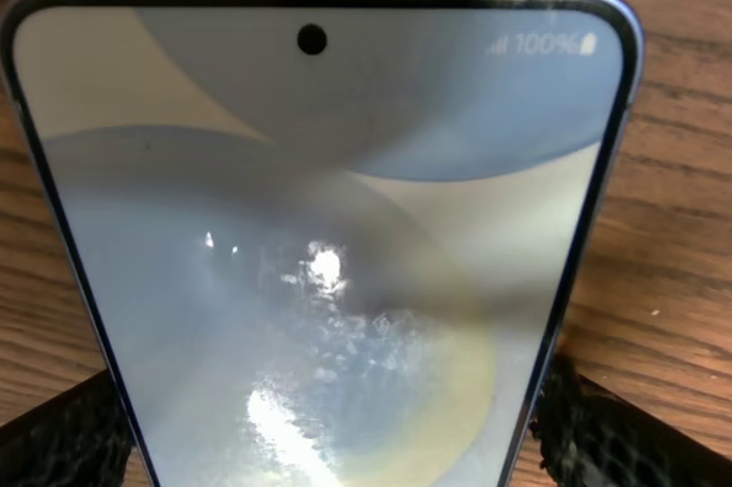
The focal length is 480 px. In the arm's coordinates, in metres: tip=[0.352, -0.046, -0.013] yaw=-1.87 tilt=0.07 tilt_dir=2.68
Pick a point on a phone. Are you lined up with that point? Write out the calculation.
Phone: pixel (323, 150)
Going straight down, the gripper lands at: (341, 393)
Offset right in the image ≈ -0.003 m
Offset up in the image ≈ 0.053 m
Image right, in the arm's axes = (cos(yaw), sin(yaw)) = (cos(-1.87), sin(-1.87)) = (-0.295, -0.956)
Image up, in the arm's axes = (-sin(yaw), cos(yaw)) = (0.956, -0.295)
Move = offset right × image right + offset up × image up = -0.003 × (-0.295, -0.956) + 0.053 × (0.956, -0.295) = (0.052, -0.013) m
New position = tip + move = (0.352, -0.046) + (0.052, -0.013) = (0.404, -0.059) m
Distance to move = √(0.052² + (-0.013)²) = 0.054 m
Lined up (within 0.02 m)? 0.054 ≥ 0.02, so no
